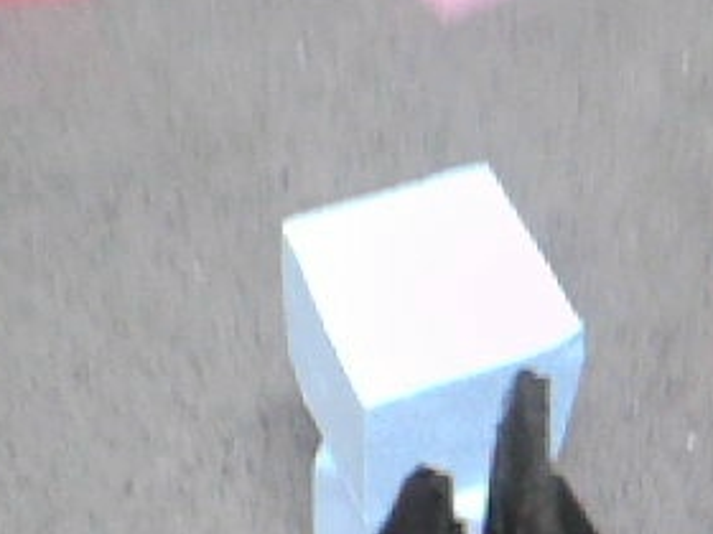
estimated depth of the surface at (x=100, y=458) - 41.5 centimeters
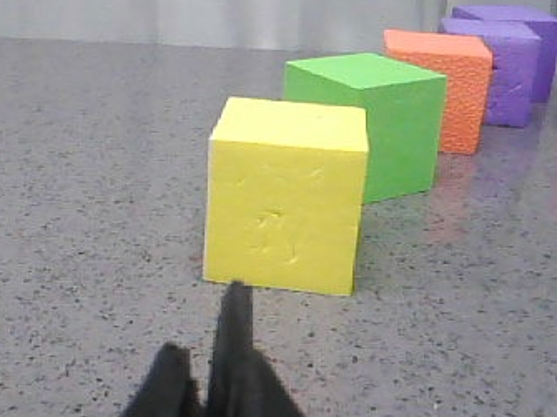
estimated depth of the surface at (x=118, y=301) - 31.2 centimeters
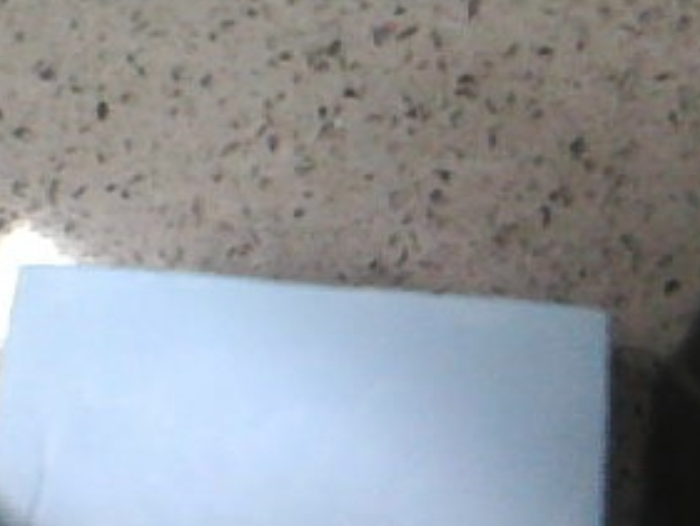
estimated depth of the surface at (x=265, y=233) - 17.8 centimeters
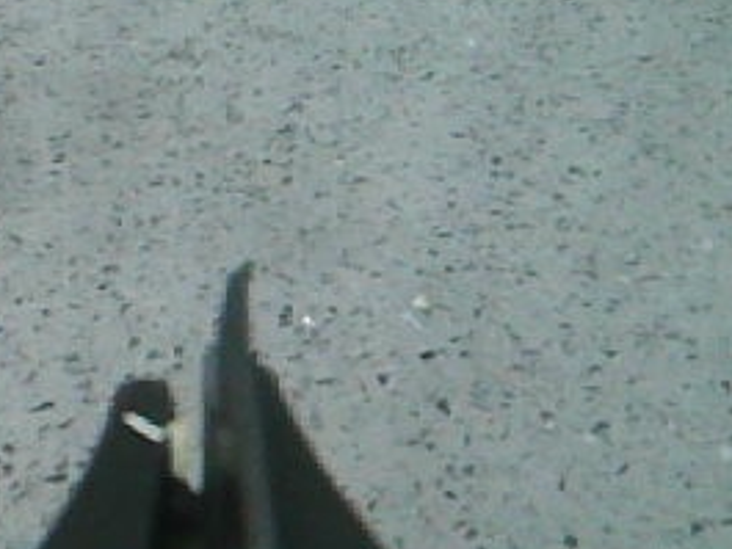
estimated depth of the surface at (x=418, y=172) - 26.9 centimeters
